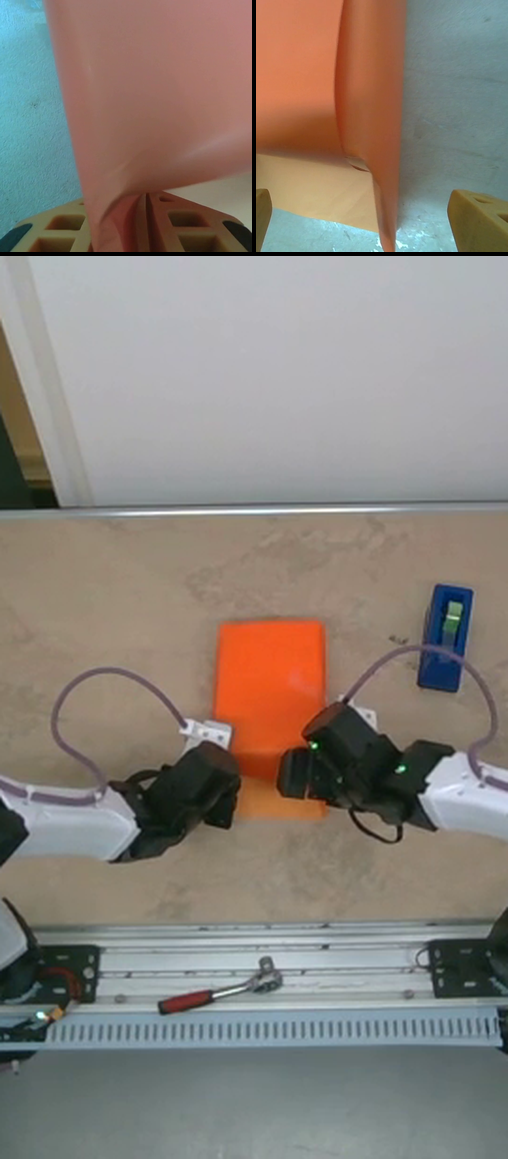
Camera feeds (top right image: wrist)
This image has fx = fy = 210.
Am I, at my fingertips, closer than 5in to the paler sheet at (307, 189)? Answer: Yes.
